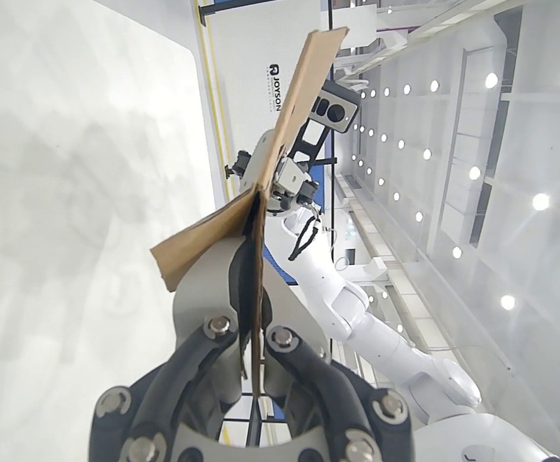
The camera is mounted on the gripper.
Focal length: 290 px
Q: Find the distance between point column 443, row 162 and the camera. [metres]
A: 5.0
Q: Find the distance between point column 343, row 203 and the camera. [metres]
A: 6.7
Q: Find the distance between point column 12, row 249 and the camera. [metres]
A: 0.2
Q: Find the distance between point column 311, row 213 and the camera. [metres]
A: 0.4
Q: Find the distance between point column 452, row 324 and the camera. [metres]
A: 4.9
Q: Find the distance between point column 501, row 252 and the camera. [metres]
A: 4.1
